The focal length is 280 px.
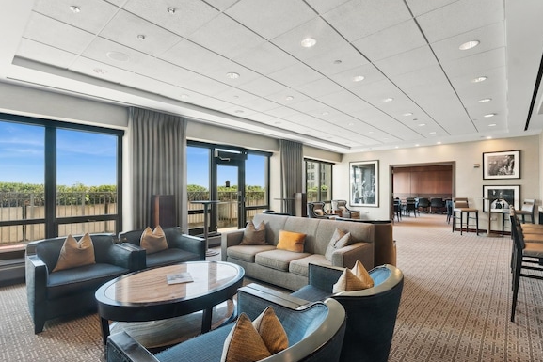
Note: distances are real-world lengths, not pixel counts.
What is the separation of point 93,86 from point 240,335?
4.15 meters

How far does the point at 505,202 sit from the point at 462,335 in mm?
7378

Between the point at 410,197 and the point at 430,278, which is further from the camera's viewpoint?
the point at 410,197

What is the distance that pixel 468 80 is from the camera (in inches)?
160

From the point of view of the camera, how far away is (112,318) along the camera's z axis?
6.85ft

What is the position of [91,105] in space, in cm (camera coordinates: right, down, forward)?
(-294, -123, 456)

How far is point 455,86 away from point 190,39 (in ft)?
12.5

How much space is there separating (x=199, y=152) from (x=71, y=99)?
8.90ft

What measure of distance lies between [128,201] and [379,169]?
28.7 feet

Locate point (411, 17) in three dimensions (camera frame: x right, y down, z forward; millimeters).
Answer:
(1223, -1433, 2541)

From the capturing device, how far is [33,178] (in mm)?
4250

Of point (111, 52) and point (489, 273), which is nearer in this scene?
point (111, 52)

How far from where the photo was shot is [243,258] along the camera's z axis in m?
4.04

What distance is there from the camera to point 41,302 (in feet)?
8.44

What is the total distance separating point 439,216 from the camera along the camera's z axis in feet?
43.5

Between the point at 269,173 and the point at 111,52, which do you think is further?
the point at 269,173

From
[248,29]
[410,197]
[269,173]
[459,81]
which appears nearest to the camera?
[248,29]

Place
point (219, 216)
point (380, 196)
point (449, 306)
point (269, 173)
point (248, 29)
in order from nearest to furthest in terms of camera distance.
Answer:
point (248, 29) → point (449, 306) → point (219, 216) → point (269, 173) → point (380, 196)

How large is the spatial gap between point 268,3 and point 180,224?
4.45 m

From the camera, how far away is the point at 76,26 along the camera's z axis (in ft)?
8.45

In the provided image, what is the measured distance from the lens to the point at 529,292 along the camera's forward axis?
368 centimetres

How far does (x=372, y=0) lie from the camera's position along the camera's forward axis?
231 centimetres

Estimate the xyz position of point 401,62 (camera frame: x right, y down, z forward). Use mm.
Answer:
(1542, -1413, 3452)
